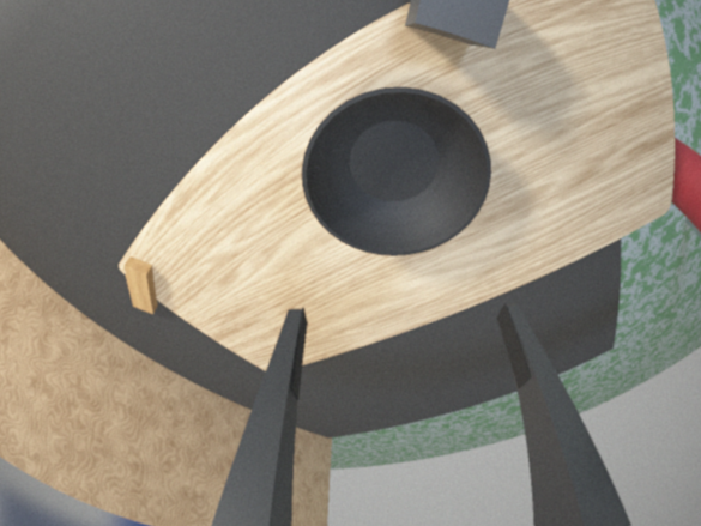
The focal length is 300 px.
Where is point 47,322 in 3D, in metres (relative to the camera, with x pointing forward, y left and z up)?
(0.303, 0.497, -0.091)

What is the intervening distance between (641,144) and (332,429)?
2.447 ft

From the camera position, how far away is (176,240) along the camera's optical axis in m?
0.25

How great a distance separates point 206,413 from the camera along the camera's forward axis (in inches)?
18.97

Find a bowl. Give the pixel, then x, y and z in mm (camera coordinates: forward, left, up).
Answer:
[396, 171], at (199, -31, 63)

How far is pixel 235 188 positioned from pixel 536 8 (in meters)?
0.25

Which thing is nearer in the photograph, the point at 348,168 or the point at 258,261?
the point at 348,168

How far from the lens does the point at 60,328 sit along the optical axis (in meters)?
0.32

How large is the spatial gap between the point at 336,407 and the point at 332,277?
0.35m

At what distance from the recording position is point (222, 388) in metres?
0.50

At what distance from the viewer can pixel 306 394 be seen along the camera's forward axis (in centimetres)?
47.9

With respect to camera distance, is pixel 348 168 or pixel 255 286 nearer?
pixel 348 168

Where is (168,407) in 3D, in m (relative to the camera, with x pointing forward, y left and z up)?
(0.426, 0.331, -0.257)

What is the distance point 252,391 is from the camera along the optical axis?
0.49 metres

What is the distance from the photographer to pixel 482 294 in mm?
287

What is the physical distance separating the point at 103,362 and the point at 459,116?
581mm

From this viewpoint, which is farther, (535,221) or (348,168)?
(535,221)

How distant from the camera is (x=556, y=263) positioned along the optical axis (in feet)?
0.83

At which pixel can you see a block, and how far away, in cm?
(140, 284), 27.7 cm

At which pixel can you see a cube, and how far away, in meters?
(460,11), 0.098 meters
